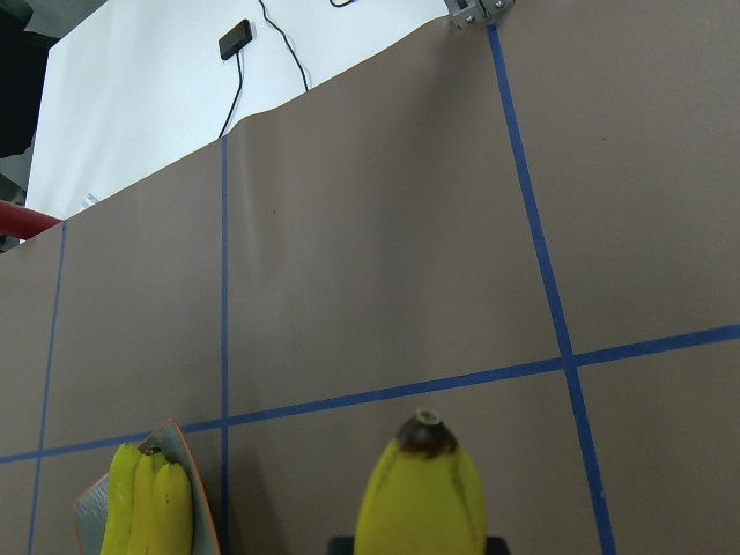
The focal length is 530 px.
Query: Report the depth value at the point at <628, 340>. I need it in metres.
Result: Roughly 0.424m from the viewpoint.
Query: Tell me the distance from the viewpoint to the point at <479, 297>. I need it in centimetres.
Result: About 49.9cm from the camera.
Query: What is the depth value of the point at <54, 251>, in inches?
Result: Maybe 37.5in.
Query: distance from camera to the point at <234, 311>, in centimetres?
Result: That's 67.0cm.
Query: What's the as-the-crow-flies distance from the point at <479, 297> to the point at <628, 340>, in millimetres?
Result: Straight line: 132mm.
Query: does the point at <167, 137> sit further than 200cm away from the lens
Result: Nope
